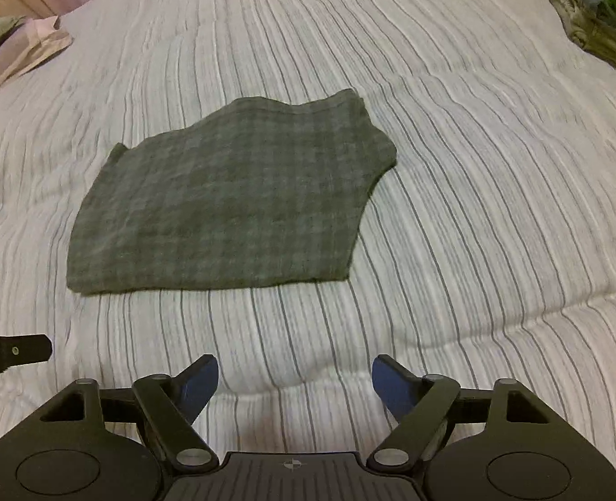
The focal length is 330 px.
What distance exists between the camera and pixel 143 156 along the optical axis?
31.9 cm

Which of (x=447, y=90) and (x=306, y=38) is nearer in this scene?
(x=447, y=90)

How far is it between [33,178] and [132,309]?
1.116 feet

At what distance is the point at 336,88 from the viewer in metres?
0.323

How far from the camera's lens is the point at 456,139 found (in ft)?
0.893

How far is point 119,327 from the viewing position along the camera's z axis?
0.809 ft

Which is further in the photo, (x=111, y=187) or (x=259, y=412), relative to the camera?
(x=111, y=187)

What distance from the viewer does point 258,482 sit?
0.048 meters

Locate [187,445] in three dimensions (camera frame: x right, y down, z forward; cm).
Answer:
(-2.4, 3.9, 5.7)

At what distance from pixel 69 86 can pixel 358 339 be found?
66.5cm

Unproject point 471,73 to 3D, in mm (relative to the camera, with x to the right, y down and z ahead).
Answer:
(183, -200, 308)

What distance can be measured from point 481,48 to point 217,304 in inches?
16.23

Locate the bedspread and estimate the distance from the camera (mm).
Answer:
(473, 192), 249 mm

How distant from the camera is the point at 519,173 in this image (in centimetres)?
24.8

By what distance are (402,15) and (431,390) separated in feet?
1.523

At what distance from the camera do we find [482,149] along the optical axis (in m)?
0.263

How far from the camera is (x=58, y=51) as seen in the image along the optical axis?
59.1 centimetres

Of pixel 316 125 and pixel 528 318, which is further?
pixel 316 125
